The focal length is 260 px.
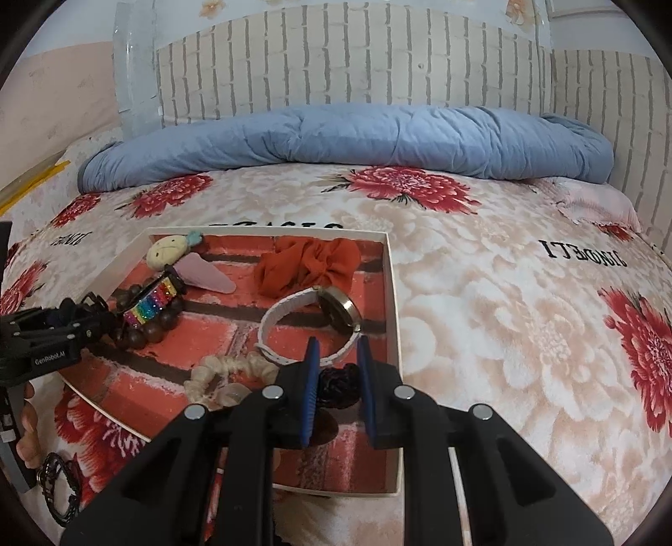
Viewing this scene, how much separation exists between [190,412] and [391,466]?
0.108 metres

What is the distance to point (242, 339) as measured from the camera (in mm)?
197

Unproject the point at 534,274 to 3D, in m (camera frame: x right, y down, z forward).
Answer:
(0.243, -0.001, 0.250)

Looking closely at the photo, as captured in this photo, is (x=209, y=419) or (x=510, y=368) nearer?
(x=209, y=419)

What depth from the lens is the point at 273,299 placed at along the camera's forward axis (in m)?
0.233

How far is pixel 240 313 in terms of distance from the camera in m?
0.219

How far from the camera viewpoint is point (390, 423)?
2.61 inches

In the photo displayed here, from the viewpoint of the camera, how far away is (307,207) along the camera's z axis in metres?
0.385

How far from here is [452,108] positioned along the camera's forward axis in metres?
0.606

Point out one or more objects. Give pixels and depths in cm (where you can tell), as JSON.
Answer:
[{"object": "dark braided hair tie", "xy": [340, 384]}, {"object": "rolled blue duvet", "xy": [345, 139], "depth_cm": 55.9}, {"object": "orange scrunchie", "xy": [311, 264], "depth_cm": 21.3}, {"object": "floral bedspread", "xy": [504, 318], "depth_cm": 19.8}, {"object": "black bracelet", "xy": [58, 487]}, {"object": "white-strap watch", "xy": [311, 318], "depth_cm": 21.6}]

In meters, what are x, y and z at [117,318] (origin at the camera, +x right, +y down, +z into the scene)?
(-0.208, 0.041, 0.177)

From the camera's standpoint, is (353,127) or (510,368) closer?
(510,368)

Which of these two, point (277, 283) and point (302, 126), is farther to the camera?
point (302, 126)

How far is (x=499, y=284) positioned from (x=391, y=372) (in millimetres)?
210

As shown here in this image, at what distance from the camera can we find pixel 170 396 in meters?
0.149

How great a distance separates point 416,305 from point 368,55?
3.278ft

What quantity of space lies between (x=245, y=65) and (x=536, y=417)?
126.2cm

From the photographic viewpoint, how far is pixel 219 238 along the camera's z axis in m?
0.290
